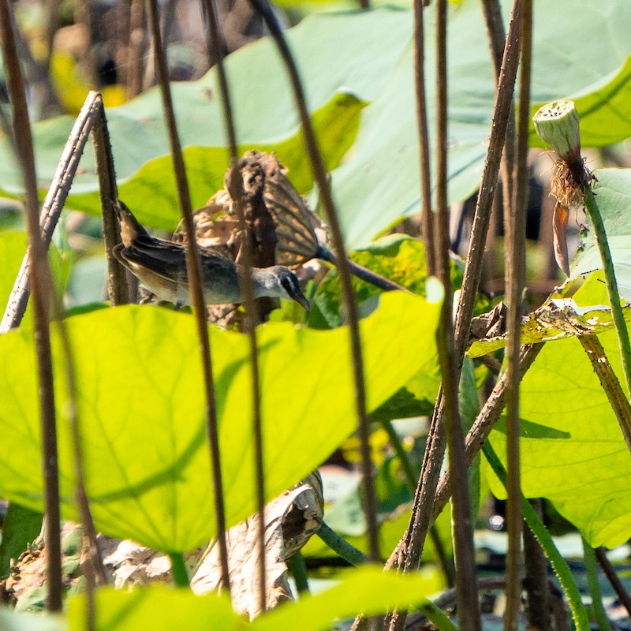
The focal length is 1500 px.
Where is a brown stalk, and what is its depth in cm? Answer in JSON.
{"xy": [50, 210], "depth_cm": 144.0}
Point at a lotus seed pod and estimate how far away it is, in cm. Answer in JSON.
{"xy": [560, 128], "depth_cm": 122.1}
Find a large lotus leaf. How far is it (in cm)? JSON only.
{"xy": [161, 411], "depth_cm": 114.0}
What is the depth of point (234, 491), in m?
1.190
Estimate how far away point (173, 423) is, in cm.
114.2
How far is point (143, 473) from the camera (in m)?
1.149
